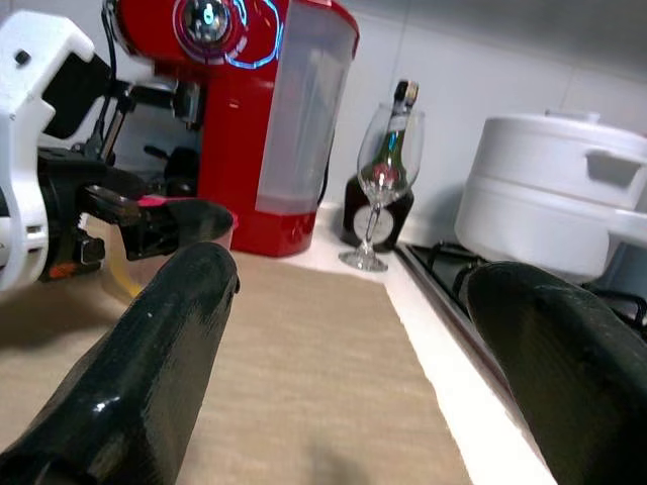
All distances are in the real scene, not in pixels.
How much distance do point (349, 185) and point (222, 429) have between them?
453 mm

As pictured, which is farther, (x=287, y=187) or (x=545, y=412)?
(x=287, y=187)

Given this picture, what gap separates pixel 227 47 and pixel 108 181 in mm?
245

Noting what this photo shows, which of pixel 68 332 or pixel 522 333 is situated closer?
pixel 522 333

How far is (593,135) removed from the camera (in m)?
0.436

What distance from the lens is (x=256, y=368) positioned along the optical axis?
254 millimetres

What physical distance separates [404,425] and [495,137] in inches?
15.65

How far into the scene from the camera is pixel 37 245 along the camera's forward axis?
18.2 cm

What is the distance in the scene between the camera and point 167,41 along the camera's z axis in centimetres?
40.6

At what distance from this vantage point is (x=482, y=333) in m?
0.097

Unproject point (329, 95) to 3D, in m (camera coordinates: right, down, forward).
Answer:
(0.003, -0.162, 0.464)

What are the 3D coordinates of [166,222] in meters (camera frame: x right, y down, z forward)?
(-0.088, -0.008, 0.223)

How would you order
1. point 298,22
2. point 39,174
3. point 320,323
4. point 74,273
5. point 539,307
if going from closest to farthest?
point 539,307 → point 39,174 → point 74,273 → point 320,323 → point 298,22

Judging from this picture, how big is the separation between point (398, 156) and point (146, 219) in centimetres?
35.8

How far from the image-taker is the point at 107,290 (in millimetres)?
304

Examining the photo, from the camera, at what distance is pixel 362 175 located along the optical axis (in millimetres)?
526

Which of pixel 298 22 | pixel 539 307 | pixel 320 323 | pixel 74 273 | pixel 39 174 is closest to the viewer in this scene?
pixel 539 307

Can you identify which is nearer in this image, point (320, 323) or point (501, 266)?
point (501, 266)

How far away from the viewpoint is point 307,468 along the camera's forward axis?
7.31 inches

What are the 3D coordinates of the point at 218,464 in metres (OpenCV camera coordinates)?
(-0.047, 0.099, 0.177)

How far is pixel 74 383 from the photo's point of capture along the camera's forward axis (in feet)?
0.180

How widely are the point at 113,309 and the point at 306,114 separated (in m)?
0.282

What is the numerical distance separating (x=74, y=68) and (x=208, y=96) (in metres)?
0.261
